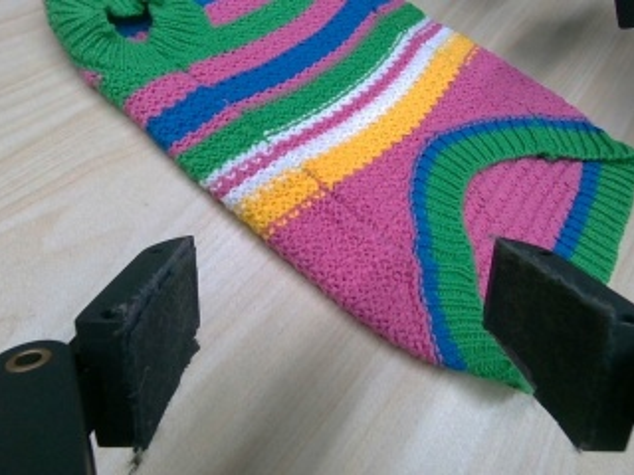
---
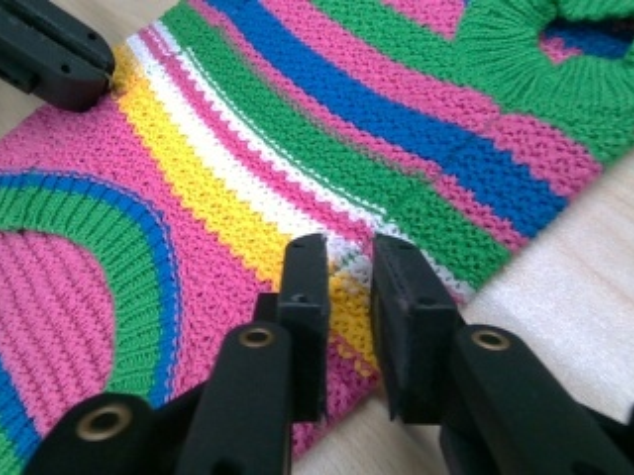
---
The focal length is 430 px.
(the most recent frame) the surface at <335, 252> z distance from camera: 0.099 m
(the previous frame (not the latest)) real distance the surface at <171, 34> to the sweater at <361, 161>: 0.101 m
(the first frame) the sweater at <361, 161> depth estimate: 0.173 m
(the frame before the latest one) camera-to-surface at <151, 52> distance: 0.180 m
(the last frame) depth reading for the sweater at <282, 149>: 0.137 m
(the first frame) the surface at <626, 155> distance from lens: 0.201 m
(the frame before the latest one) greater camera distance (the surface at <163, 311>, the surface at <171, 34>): The surface at <171, 34>
